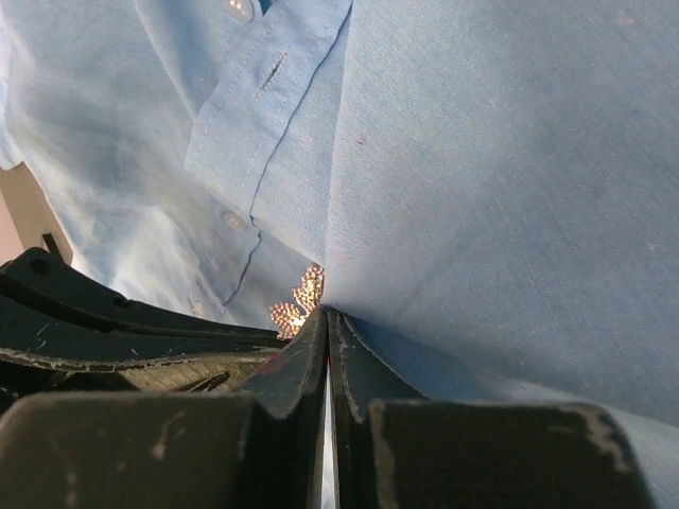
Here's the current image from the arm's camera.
dist pixel <451, 287> to pixel <515, 287>? I need it in cm.
=> Estimated: 1.7 cm.
From the camera's point of view, is pixel <214, 477> or pixel <367, 321> farther away?
=> It's pixel <367, 321>.
Pixel <184, 56> is it farther from camera than pixel <515, 287>?
=> Yes.
Who's closer to the camera, pixel <523, 68> or pixel <191, 243>?
=> Pixel <523, 68> is closest.
Compute the depth of pixel <451, 287> in camera coordinates. I need it in cm.
=> About 11.1 cm from the camera.
Let me check the distance from pixel <367, 321> to pixel <184, 56>. I need it in cm.
=> Around 12.0 cm, point to point.
Next, the distance between pixel <523, 68> and pixel <191, 243>. I need it in cm.
=> They're about 19.8 cm apart.
